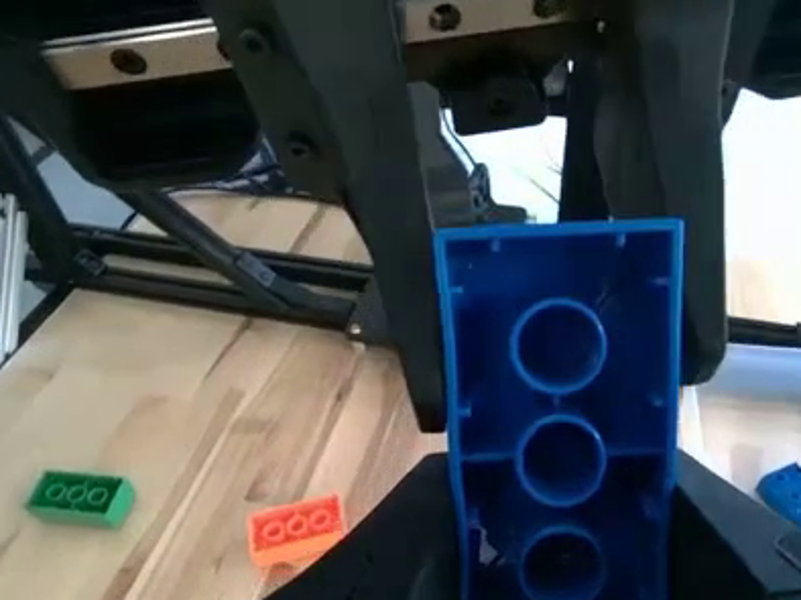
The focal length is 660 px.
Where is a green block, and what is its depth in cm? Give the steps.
Pixel: (86, 499)
Edges: (32, 494), (131, 504)
Apparent span = sqrt((131 - 32)^2 + (504 - 494)^2) = 100 px
Actual span ≈ 7.2 cm
Distance from the camera = focal length * actual span / apparent span = 660 * 7.2 / 100 = 47.5 cm
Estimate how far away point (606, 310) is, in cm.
8.7
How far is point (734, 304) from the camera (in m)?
0.62
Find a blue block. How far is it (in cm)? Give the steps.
Pixel: (560, 293)
Edges: (450, 453), (673, 448)
Apparent span = sqrt((673 - 450)^2 + (453 - 448)^2) = 223 px
Actual span ≈ 2.9 cm
Distance from the camera = focal length * actual span / apparent span = 660 * 2.9 / 223 = 8.6 cm
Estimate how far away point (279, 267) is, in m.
0.64
